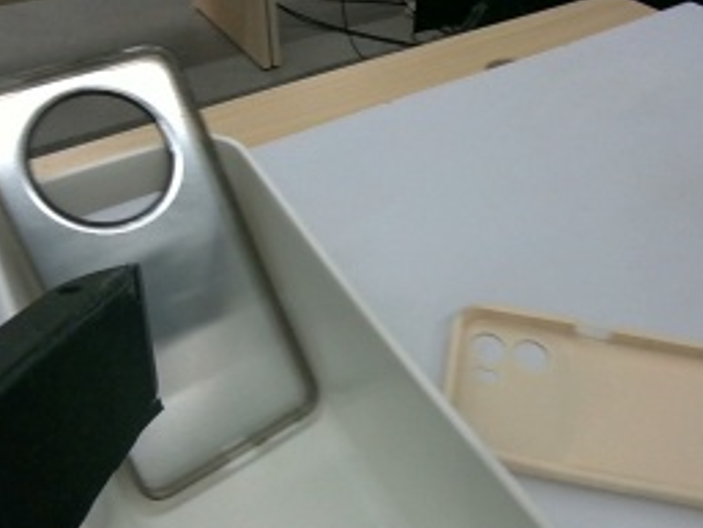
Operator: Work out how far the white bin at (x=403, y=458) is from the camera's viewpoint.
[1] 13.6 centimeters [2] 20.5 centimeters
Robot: [2] 20.5 centimeters
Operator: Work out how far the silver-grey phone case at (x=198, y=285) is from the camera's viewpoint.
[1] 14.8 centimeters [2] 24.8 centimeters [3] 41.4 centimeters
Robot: [2] 24.8 centimeters
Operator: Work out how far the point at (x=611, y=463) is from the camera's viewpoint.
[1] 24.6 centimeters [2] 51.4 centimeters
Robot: [1] 24.6 centimeters
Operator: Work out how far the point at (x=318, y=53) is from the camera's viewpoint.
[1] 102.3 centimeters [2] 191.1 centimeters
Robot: [2] 191.1 centimeters
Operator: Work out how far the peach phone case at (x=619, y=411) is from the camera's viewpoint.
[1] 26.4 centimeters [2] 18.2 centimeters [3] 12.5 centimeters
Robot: [1] 26.4 centimeters
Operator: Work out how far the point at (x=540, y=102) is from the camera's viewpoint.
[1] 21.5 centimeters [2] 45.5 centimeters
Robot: [2] 45.5 centimeters
